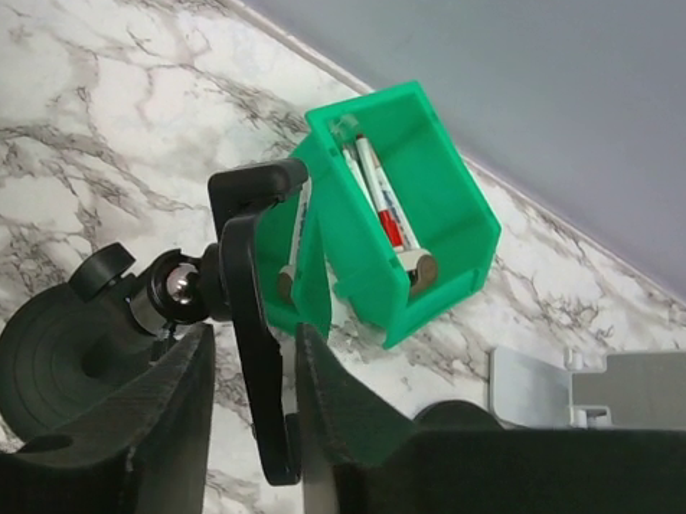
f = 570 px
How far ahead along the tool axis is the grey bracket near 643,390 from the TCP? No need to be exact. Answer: 13 cm
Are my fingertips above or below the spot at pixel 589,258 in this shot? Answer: below
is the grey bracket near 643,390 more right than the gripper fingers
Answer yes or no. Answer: yes
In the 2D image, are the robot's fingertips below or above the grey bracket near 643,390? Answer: above
